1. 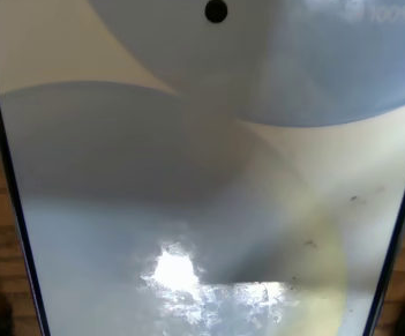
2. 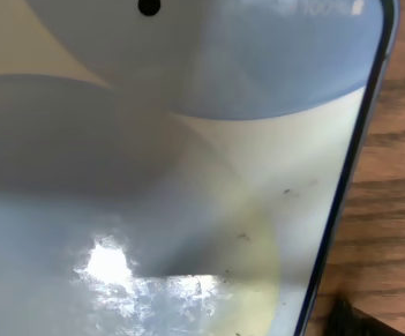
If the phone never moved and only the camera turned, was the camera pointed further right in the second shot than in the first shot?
yes
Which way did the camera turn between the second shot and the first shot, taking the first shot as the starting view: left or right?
right
